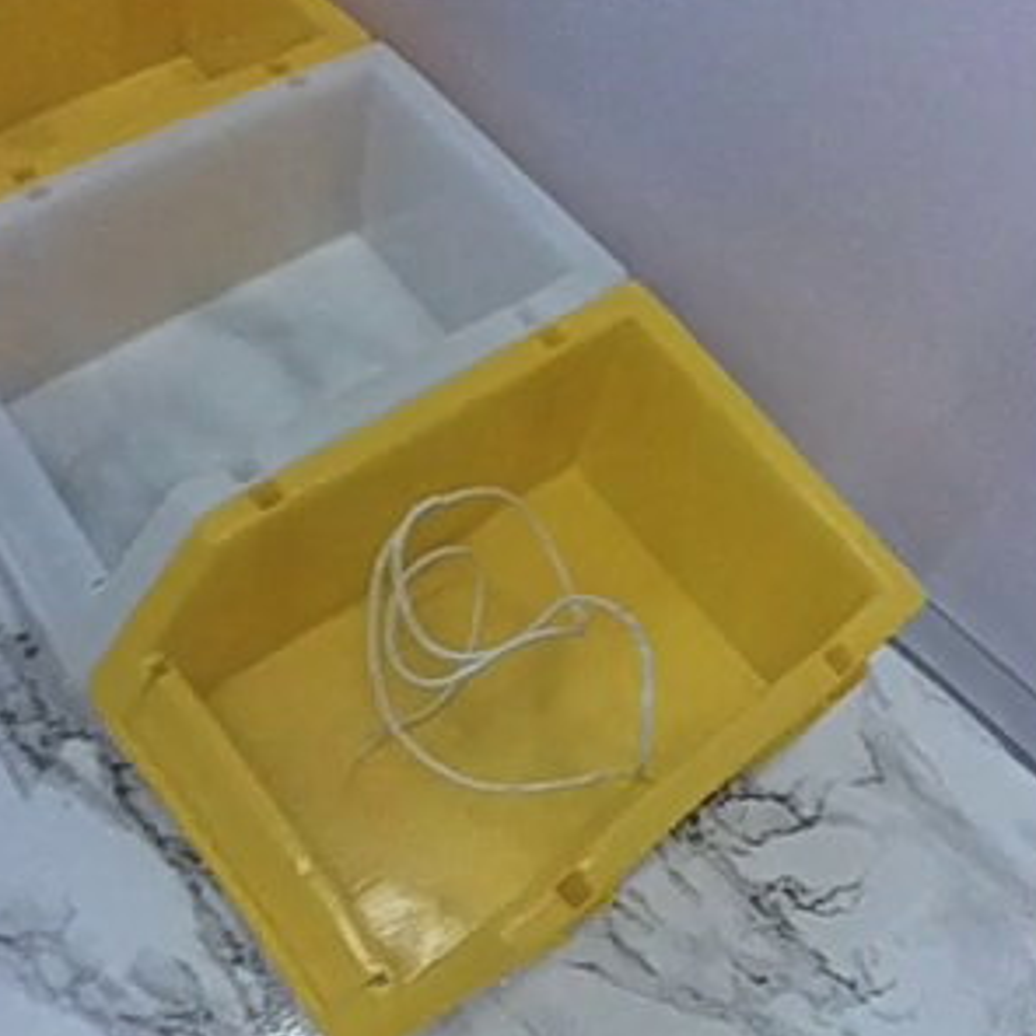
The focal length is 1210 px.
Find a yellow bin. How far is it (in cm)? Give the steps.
Location: (397, 890)
Opposite edges: (204, 855), (788, 444)
Apparent size = sqrt((788 - 204)^2 + (855 - 444)^2) = 714 px
True size: about 18.1 cm
Depth = focal length * true size / apparent size = 1210 * 18.1 / 714 = 30.7 cm
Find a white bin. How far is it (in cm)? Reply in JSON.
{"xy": [218, 295], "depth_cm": 40.4}
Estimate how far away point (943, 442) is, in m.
0.349
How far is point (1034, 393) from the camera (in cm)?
31.2
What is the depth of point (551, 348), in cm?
31.3
